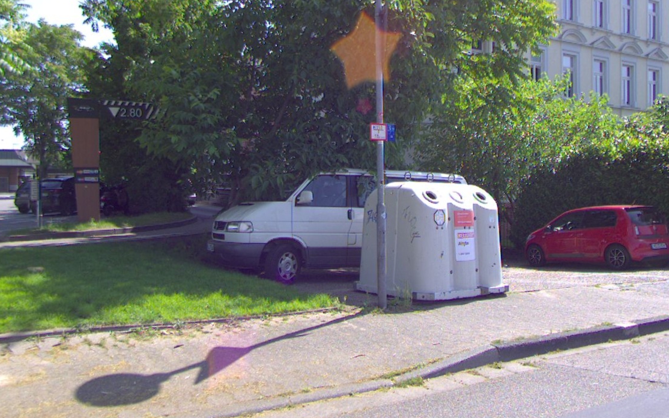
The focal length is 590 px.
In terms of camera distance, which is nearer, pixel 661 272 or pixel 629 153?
pixel 661 272

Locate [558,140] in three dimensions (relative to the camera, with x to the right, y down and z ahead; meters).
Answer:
(7.33, -2.17, 19.43)

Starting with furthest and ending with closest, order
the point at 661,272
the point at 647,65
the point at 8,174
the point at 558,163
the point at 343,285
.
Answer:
the point at 8,174
the point at 647,65
the point at 558,163
the point at 661,272
the point at 343,285

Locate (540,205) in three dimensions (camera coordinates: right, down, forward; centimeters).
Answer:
(610, -11, 1769)

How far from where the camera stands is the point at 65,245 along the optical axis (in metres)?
9.13

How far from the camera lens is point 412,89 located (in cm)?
1079

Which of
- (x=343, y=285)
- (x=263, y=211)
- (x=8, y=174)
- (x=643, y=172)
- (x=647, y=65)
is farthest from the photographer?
(x=8, y=174)

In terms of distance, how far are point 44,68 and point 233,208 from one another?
50.3 m

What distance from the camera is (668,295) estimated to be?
8.32 meters

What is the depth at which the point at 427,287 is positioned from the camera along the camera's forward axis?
24.5 feet

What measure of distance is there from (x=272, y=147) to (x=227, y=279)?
491cm

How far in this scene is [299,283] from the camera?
773cm

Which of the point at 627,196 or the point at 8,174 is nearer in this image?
the point at 627,196

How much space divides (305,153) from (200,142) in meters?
1.76

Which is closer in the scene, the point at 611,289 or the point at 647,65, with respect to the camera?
the point at 611,289

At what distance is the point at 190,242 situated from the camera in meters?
11.5

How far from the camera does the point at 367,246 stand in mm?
8404

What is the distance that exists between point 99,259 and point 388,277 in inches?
157

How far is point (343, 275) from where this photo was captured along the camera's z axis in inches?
375

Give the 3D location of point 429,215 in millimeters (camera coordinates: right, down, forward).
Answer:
(1226, 72, 7706)

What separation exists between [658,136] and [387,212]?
34.5 ft

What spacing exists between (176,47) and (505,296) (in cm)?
789

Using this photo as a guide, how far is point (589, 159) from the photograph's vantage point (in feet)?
53.6
